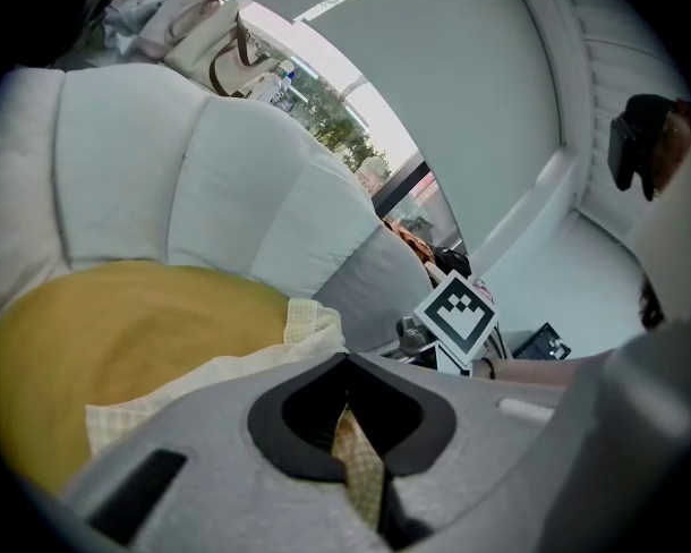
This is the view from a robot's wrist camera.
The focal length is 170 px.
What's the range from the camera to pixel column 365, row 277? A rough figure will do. 34 cm
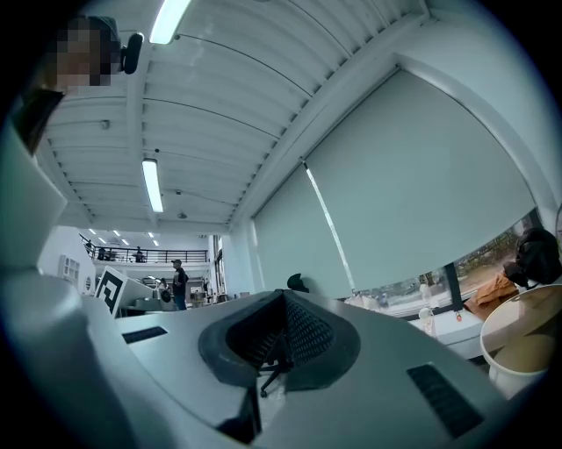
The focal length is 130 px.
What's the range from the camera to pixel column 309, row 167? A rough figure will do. 171 cm
